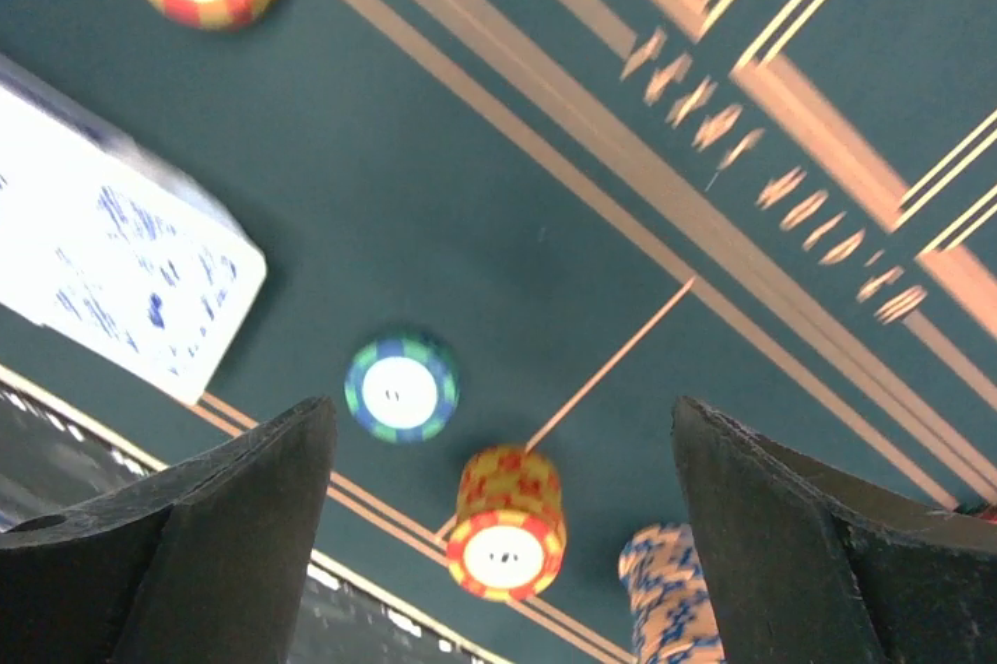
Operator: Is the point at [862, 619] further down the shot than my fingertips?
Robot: yes
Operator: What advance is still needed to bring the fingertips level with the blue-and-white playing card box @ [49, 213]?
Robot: 73 millimeters
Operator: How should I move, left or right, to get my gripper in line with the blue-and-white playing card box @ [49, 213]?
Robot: left
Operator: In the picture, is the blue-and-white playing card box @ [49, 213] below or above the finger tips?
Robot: above
